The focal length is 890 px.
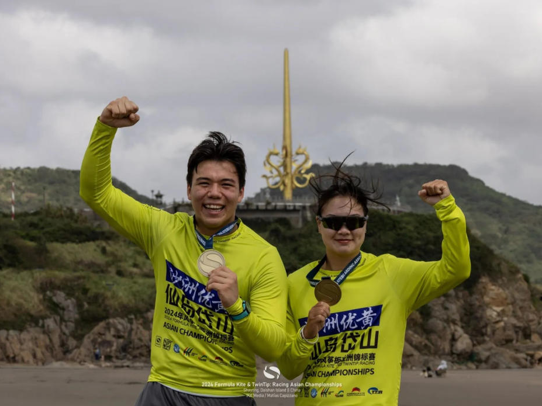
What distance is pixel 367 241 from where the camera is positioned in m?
43.9

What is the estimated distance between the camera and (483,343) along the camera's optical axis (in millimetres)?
36747

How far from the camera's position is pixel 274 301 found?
4112mm

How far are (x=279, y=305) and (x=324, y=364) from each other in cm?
44

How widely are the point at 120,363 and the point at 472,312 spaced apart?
54.7 ft

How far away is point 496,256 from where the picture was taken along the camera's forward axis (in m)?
43.9

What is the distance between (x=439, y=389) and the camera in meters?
21.3

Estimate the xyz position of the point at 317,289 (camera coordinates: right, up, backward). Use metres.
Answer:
(0.22, -0.42, -4.28)

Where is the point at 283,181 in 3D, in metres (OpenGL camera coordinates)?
(0.72, 1.26, -51.94)

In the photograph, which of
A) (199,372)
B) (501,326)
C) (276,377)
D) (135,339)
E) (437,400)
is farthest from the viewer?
(501,326)

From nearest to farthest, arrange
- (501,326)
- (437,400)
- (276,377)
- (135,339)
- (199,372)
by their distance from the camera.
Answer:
(199,372) → (276,377) → (437,400) → (135,339) → (501,326)

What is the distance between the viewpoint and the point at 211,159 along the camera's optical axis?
14.3ft

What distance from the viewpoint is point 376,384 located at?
4.26m

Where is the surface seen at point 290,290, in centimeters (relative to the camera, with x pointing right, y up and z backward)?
(10, -45, -460)

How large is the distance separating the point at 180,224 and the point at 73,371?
71.8ft

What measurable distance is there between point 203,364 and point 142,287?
31923mm

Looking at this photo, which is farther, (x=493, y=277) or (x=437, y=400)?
(x=493, y=277)

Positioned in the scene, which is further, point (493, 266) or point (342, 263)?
point (493, 266)

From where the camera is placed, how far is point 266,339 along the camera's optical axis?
12.8 ft

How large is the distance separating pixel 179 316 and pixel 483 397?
53.7ft

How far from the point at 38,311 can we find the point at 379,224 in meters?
20.1

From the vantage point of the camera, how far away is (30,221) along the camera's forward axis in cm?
4621

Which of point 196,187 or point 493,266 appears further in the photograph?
point 493,266
